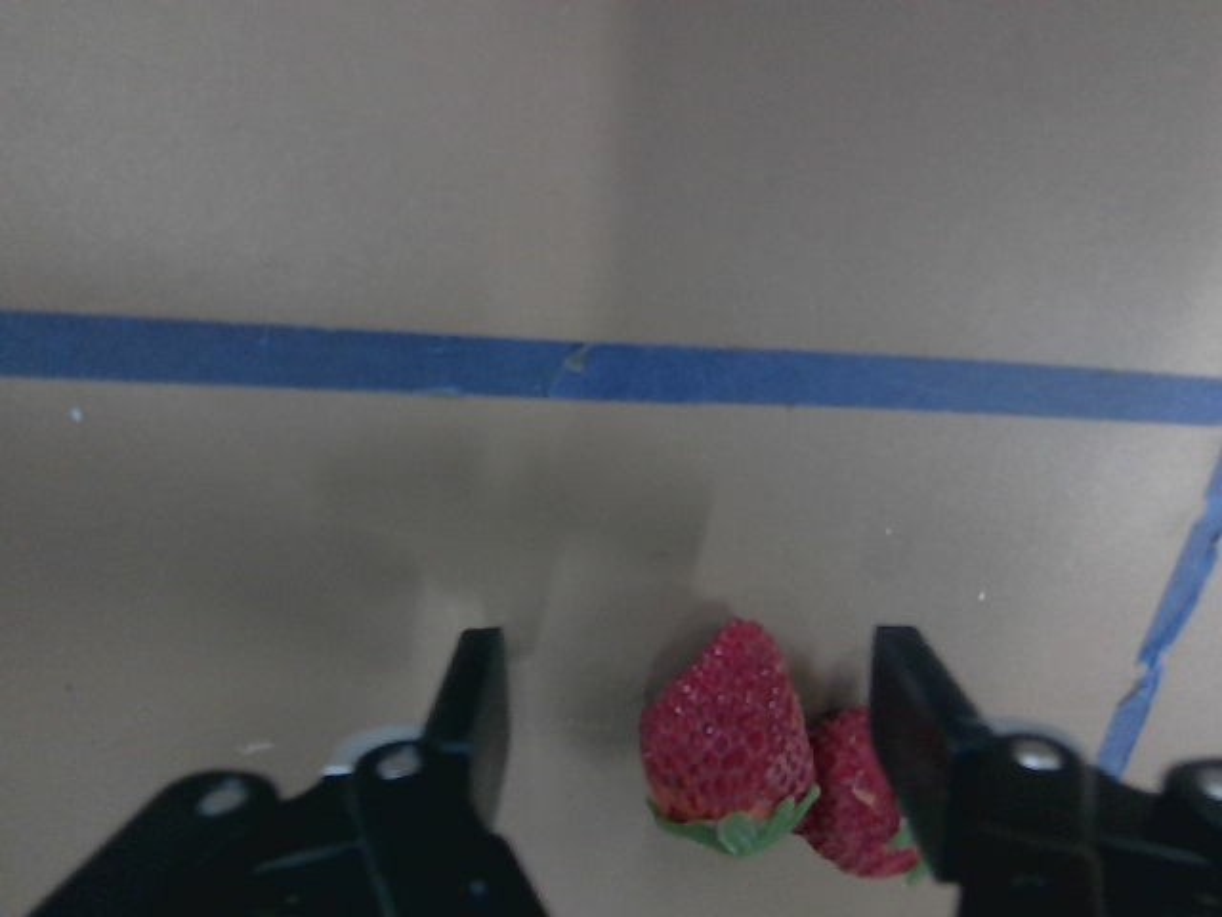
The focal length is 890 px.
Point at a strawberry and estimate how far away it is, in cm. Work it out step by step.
Pixel: (728, 759)
Edges: (701, 658), (749, 852)
Size in pixels = √((749 − 701)² + (852 − 658)²) = 200 px
Physical size ≈ 3.3 cm
Distance from the camera = focal length × physical size / size in pixels = 890 × 3.3 / 200 = 14.7 cm
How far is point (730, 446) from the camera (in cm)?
15.5
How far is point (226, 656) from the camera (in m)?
0.150
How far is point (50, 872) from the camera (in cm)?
16.0
